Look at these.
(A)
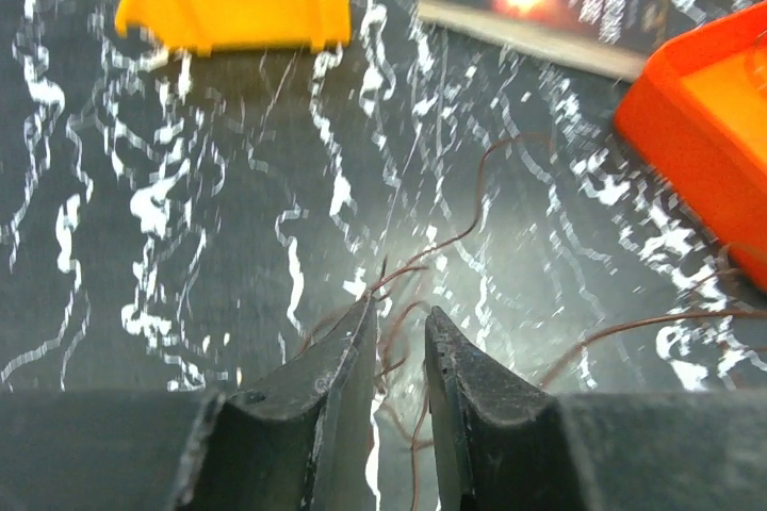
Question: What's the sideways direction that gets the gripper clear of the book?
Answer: left

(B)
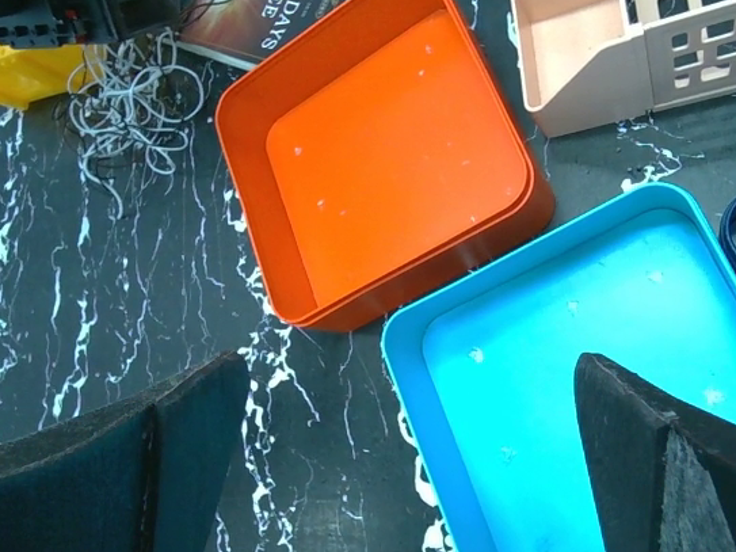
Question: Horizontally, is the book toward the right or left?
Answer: left

